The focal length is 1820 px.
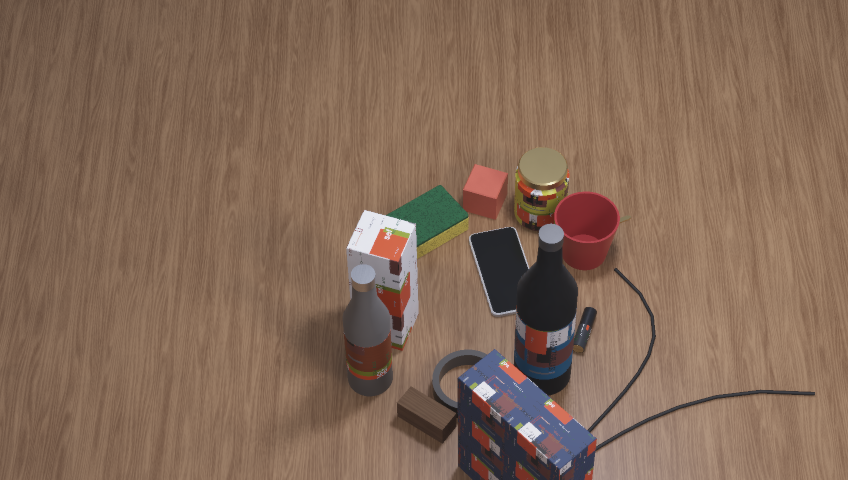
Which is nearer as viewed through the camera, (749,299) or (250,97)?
(749,299)

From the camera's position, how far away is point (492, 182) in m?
2.55

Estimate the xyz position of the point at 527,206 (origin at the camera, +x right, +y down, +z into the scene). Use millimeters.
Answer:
(143, -46, 2516)

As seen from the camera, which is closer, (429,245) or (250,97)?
(429,245)

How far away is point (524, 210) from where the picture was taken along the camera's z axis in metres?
2.53

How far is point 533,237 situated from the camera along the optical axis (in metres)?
2.55

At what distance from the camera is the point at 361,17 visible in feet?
9.24

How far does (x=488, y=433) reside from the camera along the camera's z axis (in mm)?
2191

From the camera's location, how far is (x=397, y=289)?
2329 mm

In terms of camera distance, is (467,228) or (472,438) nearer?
(472,438)

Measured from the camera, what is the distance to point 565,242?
8.104 ft

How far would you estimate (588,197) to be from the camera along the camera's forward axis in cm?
250.2

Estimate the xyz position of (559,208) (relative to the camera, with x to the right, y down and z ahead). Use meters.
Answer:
(0.185, -0.043, 2.487)

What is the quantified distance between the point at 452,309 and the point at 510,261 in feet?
0.36

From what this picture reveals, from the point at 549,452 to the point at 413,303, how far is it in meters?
0.40

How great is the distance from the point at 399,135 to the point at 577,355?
0.46m

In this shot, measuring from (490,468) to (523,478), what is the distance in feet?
0.24
